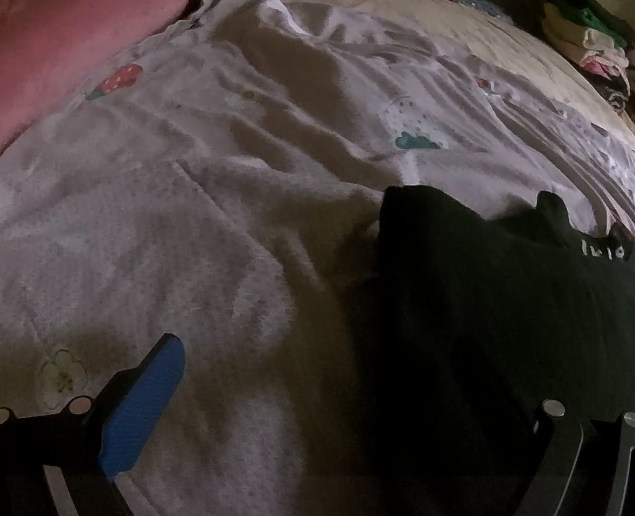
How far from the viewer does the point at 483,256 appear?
0.145 metres

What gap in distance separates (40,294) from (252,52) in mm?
296

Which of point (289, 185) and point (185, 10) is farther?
point (185, 10)

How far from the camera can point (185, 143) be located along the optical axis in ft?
0.655

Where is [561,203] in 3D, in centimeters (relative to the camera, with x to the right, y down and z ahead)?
(18.6, -4.0, 19.8)

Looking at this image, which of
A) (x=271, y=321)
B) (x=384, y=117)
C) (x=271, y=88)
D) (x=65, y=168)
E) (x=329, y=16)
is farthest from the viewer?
(x=329, y=16)

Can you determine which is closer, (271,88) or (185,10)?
(271,88)

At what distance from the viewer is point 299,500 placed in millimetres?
101

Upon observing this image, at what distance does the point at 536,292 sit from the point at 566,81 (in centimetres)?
101.5

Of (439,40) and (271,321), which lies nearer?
(271,321)

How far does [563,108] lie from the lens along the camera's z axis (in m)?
0.409

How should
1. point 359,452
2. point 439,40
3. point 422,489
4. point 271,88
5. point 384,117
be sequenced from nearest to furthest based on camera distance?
1. point 422,489
2. point 359,452
3. point 384,117
4. point 271,88
5. point 439,40

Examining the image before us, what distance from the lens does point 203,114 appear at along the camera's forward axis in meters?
0.225

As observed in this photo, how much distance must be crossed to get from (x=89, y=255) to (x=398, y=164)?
0.582ft

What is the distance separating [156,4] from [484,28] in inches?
40.70

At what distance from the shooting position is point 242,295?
0.461 ft

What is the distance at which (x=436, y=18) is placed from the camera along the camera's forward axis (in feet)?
2.166

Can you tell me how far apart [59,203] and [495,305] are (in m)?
0.244

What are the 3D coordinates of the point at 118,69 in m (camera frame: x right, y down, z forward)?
(-0.209, -0.195, 0.256)

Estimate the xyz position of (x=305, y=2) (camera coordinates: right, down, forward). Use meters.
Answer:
(-0.019, -0.396, 0.400)

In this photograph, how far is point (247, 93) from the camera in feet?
0.823

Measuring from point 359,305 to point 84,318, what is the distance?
0.130 metres

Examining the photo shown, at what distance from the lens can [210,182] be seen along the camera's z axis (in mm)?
163
